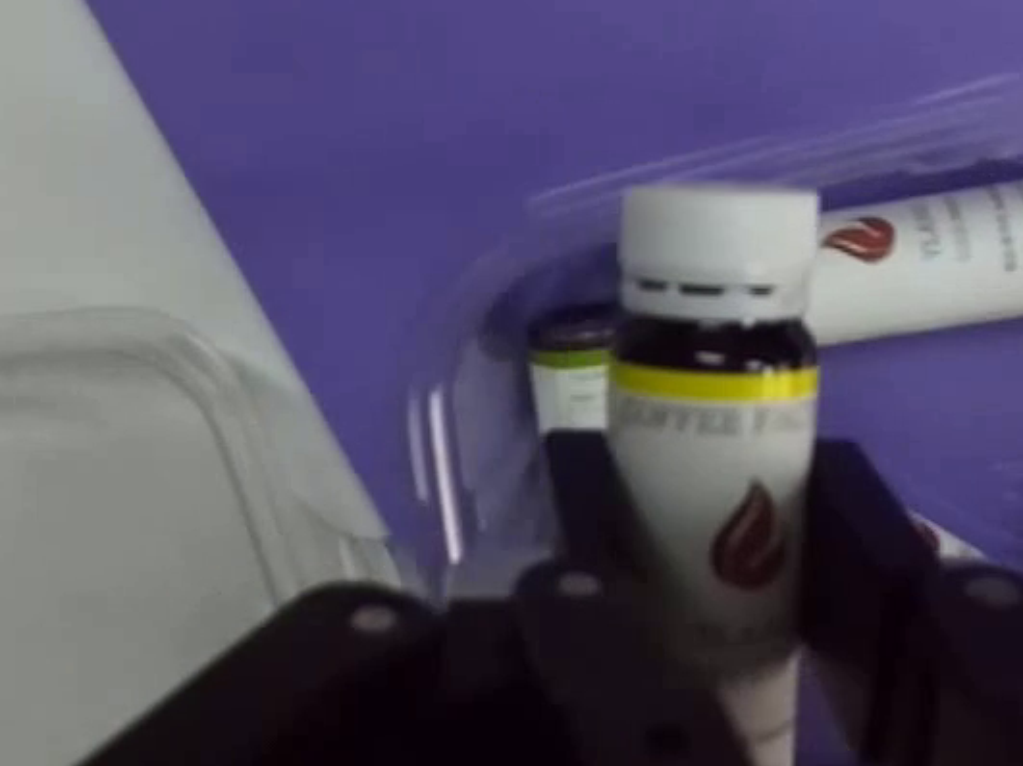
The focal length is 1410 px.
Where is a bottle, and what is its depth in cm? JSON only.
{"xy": [991, 253], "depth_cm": 23.9}
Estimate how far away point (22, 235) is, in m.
0.29
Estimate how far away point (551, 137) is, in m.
0.27
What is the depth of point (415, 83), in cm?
27.0
